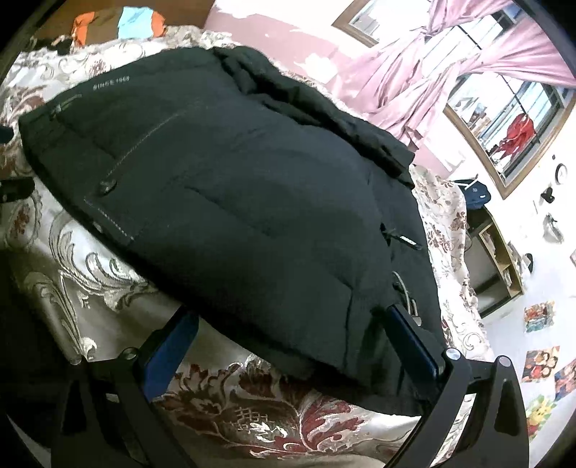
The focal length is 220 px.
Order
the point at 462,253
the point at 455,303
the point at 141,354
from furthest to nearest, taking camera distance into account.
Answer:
the point at 462,253 → the point at 455,303 → the point at 141,354

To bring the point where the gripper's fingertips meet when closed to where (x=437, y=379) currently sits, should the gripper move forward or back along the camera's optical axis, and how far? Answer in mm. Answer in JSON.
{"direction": "back", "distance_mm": 74}

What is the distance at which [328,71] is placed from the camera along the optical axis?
3.496ft

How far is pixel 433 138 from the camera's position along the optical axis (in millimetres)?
1110

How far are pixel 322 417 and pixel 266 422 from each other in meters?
0.04

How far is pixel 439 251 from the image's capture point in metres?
0.63

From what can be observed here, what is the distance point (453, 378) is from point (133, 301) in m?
0.18

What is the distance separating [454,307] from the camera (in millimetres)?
395

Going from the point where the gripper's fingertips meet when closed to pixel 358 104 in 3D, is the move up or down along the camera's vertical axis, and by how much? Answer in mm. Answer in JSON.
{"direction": "up", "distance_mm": 881}

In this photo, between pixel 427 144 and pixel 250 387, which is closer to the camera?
pixel 250 387

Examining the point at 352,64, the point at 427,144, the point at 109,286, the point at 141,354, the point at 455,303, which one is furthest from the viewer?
the point at 427,144

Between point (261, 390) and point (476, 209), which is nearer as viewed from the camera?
point (261, 390)

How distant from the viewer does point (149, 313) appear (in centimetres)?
12.9

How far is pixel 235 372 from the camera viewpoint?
143 mm

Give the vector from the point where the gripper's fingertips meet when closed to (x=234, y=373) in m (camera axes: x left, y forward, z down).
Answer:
(0.042, 0.012, 0.061)

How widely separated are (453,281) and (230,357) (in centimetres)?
59.2

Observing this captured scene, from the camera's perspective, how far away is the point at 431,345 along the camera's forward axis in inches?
2.83

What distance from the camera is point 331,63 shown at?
1025 mm

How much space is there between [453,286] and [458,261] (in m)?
0.34

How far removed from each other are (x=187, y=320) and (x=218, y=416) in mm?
89

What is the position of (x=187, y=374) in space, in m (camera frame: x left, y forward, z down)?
(0.074, 0.127, 0.095)

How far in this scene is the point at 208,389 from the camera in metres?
0.13

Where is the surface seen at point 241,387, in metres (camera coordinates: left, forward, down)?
(0.035, 0.136, 0.107)

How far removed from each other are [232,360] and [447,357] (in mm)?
143

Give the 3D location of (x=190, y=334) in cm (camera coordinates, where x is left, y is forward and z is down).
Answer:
(5.0, 9.8, 4.7)

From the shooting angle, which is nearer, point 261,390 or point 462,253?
point 261,390

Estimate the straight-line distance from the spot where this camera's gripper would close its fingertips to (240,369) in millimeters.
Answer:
72
